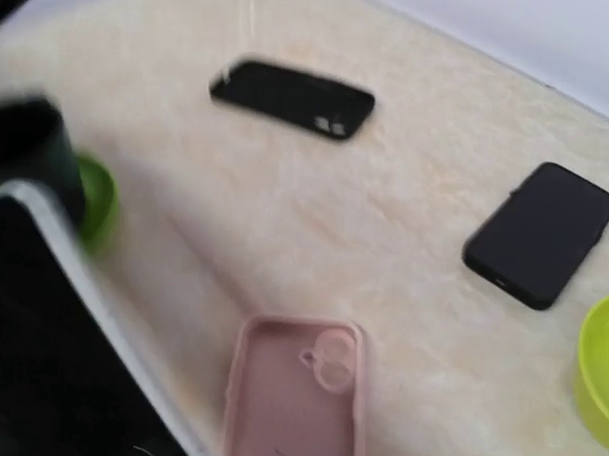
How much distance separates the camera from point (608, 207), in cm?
approximately 41.5 centimetres
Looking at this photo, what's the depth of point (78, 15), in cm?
approximately 61.1 centimetres
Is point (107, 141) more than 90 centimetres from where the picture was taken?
no
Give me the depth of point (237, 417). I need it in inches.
approximately 11.8 inches
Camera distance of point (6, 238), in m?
approximately 0.132 metres
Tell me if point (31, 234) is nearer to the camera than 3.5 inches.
no
